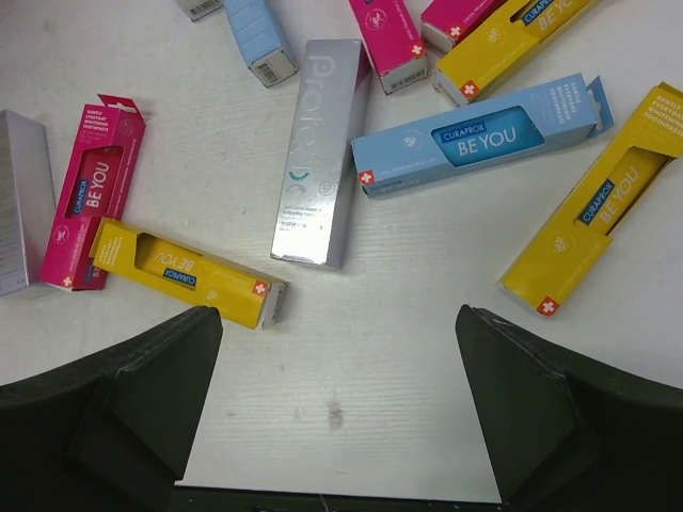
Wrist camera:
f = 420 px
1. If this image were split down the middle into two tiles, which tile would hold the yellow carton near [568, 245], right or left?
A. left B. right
B
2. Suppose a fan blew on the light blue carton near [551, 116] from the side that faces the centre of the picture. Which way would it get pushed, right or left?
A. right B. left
A
